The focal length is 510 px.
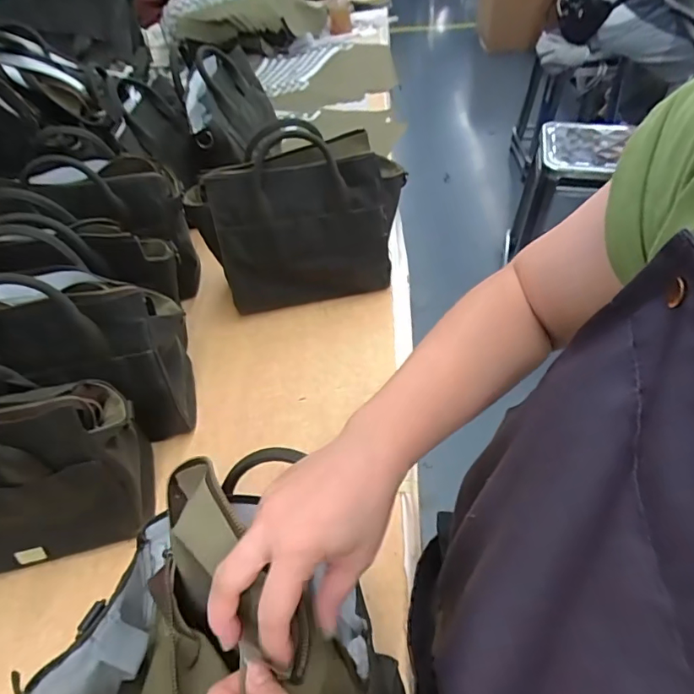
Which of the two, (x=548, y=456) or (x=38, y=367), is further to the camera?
(x=38, y=367)

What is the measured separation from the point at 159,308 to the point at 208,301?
0.224m

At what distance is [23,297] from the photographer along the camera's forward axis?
54.8 cm

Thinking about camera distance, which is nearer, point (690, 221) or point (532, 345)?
point (690, 221)

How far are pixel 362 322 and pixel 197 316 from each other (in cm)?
25.1

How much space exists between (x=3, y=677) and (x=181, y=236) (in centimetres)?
53.5

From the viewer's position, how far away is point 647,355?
205 millimetres

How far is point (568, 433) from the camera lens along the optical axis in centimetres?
22.7

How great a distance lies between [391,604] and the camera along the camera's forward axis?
0.486 metres

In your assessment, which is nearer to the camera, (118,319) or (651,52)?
(118,319)

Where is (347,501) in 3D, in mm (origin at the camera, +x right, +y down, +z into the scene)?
(0, 90, 297)

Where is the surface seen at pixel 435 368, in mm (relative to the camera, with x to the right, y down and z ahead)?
(59, 14, 341)

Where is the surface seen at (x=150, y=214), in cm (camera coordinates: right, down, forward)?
(-26.3, -17.8, 67.9)

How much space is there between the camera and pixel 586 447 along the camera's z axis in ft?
0.704

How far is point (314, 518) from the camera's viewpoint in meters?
0.289

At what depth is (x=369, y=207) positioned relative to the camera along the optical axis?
67.5cm

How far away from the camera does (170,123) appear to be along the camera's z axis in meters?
0.902

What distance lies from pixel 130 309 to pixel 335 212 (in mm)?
291

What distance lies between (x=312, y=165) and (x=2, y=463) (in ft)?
1.567

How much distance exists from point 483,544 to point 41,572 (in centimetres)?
48.6

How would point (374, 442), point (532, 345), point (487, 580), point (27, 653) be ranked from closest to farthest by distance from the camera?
point (487, 580)
point (374, 442)
point (532, 345)
point (27, 653)

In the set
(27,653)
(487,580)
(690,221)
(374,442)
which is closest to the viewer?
(690,221)

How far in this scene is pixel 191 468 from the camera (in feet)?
1.248
